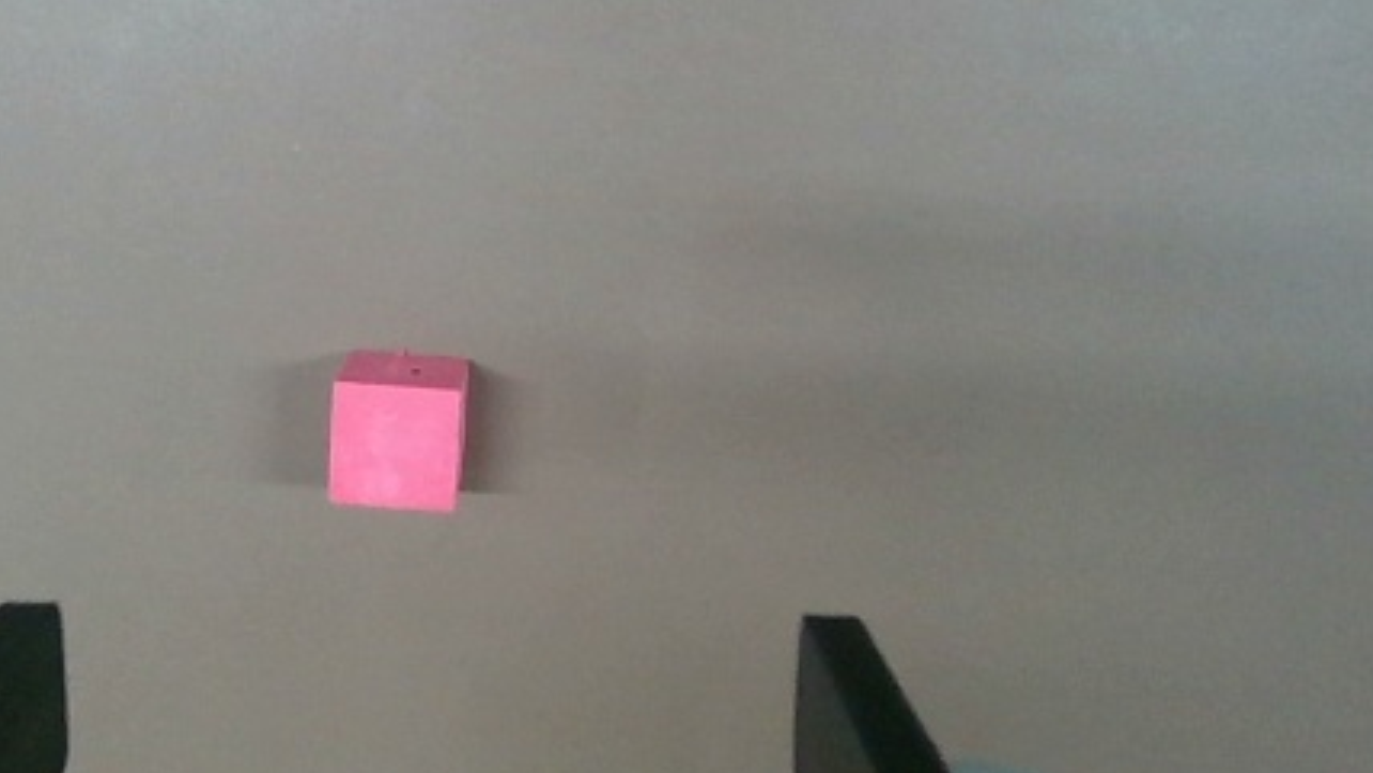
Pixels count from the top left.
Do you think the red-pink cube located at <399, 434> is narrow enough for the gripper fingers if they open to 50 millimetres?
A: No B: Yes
A: No
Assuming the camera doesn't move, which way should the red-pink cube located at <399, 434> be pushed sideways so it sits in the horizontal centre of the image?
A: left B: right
B: right
